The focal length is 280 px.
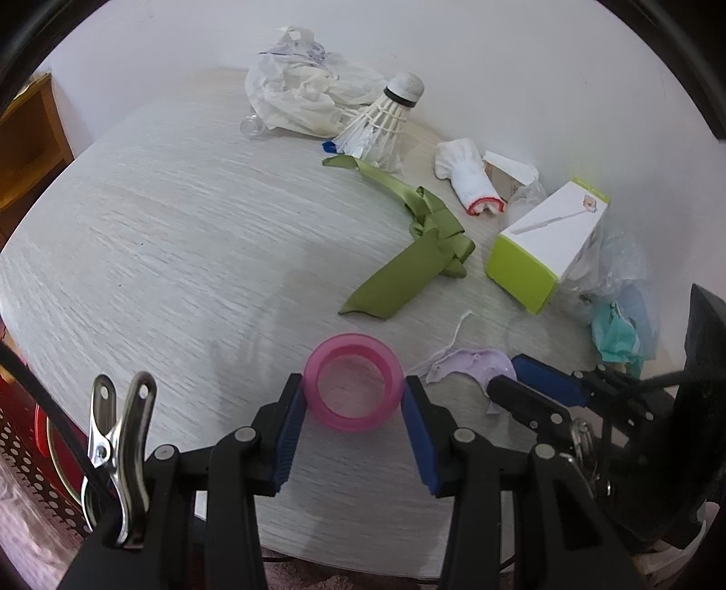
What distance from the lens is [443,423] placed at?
83mm

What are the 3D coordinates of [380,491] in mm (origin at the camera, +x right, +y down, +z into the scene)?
(15, 91, 116)

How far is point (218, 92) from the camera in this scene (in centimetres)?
21.3

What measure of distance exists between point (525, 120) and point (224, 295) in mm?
341

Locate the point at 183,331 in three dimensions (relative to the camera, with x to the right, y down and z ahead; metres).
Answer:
(-0.085, 0.011, 0.122)

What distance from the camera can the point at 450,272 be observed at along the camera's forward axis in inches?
6.73

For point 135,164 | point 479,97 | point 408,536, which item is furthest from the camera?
point 479,97

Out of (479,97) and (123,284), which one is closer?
(123,284)

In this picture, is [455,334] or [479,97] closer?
[455,334]

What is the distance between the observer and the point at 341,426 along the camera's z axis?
114 mm

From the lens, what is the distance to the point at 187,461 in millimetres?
64

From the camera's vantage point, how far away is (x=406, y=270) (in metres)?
0.153

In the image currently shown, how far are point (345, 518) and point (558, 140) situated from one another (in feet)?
1.302

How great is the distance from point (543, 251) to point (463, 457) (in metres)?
0.147

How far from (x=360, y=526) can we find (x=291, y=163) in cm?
23.9

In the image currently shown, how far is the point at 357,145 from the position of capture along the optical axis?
0.186m

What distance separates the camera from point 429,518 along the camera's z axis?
114 mm

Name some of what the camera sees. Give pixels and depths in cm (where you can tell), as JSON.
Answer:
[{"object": "oversized white shuttlecock", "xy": [381, 117], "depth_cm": 16.8}, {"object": "pink translucent ring", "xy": [355, 385]}, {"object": "table", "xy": [158, 226], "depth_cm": 13.9}, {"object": "green satin ribbon", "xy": [423, 246], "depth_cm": 15.9}, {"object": "crumpled white plastic bag", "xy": [296, 99], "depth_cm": 17.2}]
